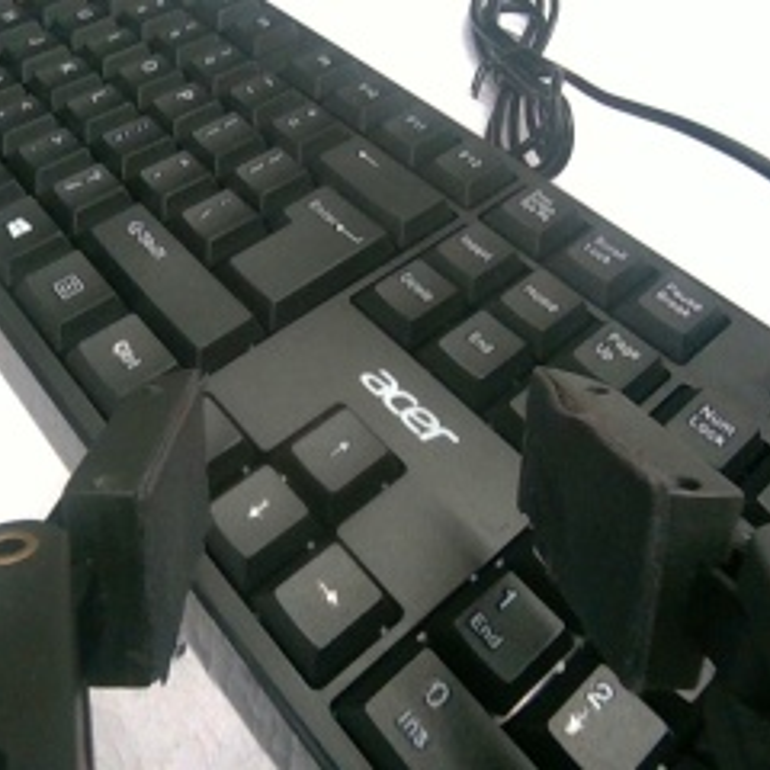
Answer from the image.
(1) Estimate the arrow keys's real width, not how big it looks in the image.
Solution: About 0.6 inches across.
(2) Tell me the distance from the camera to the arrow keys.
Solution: Estimated at 4.8 inches.
